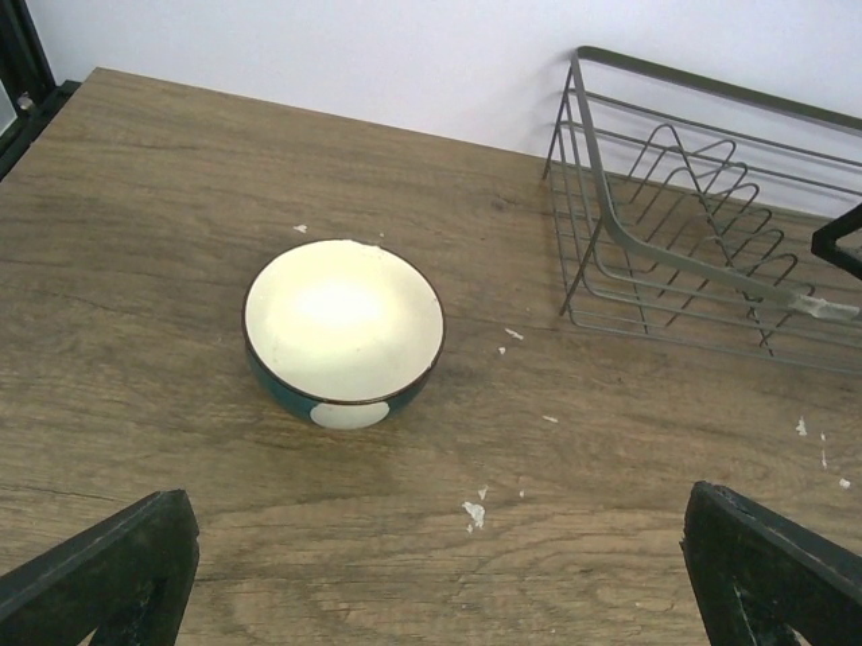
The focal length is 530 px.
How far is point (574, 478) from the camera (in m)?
0.334
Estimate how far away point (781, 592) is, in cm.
6.9
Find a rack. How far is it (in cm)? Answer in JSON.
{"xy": [722, 191], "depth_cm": 56.9}
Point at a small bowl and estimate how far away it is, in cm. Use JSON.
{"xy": [342, 319], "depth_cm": 34.5}
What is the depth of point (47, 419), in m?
0.286
